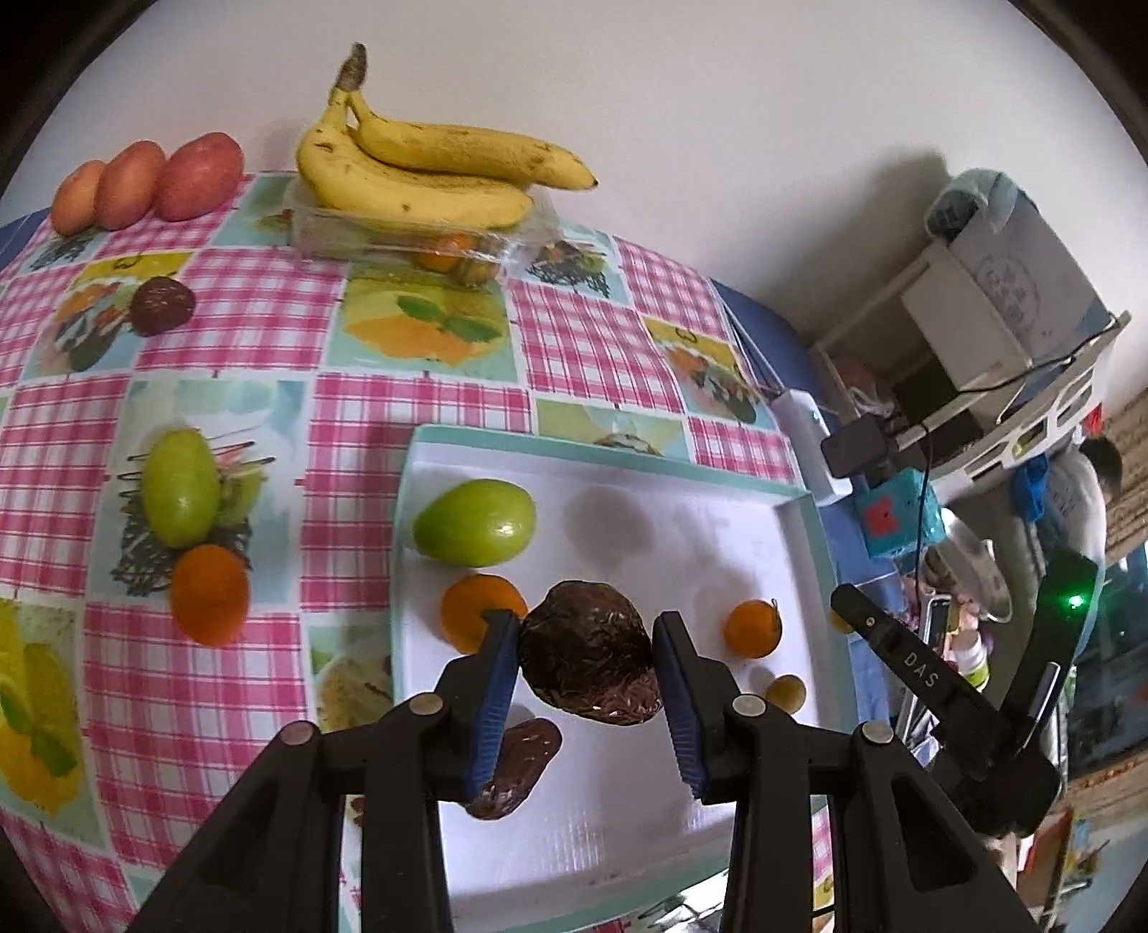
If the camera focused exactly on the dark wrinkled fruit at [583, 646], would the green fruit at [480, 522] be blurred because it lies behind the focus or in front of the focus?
behind the focus
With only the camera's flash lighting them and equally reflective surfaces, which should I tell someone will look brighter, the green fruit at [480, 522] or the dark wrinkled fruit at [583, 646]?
the dark wrinkled fruit
